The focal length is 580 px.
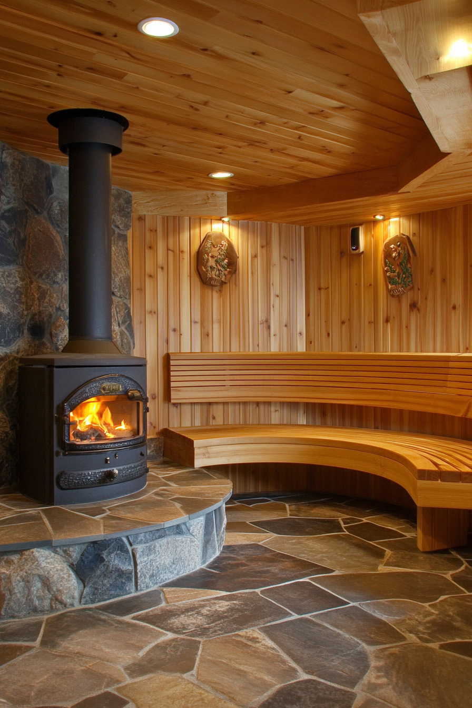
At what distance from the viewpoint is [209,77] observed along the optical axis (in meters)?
2.96

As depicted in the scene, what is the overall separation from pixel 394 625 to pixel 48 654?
151 cm

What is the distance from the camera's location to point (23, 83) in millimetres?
2984

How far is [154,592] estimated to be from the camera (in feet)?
9.80

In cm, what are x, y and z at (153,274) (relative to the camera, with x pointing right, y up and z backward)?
(-71, 68, -497)

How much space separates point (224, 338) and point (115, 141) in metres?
2.15

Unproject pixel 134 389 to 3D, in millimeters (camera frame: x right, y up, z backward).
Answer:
(-649, -223, -3688)

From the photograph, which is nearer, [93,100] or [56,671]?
[56,671]

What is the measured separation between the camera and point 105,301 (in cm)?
373

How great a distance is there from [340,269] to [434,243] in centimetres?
91

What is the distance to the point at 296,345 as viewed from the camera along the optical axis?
550 centimetres

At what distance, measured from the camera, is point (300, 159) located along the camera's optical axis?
4.20 m

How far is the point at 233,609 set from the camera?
278 cm

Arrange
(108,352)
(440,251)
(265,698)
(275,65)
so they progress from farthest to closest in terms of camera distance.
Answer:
(440,251) → (108,352) → (275,65) → (265,698)

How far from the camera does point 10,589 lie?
2678mm

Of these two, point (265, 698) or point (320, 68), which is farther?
point (320, 68)

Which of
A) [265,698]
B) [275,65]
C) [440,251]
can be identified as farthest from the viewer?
[440,251]

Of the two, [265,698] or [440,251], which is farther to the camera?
[440,251]

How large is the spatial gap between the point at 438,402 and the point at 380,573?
1.56 metres

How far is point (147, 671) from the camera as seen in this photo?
7.29 ft

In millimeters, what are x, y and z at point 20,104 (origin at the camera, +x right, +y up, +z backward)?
(-1197, 1390, -3219)

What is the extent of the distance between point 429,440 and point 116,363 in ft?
7.96

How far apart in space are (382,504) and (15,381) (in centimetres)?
309
